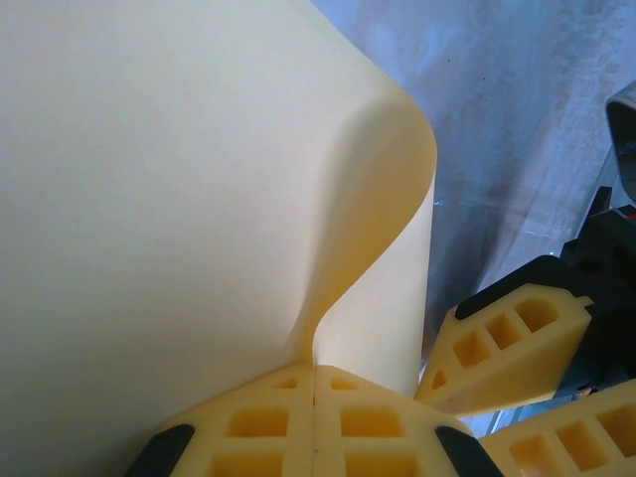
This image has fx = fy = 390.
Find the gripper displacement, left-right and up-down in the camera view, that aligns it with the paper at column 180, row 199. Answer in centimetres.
The offset is 2.1 centimeters left and 5.2 centimeters up.
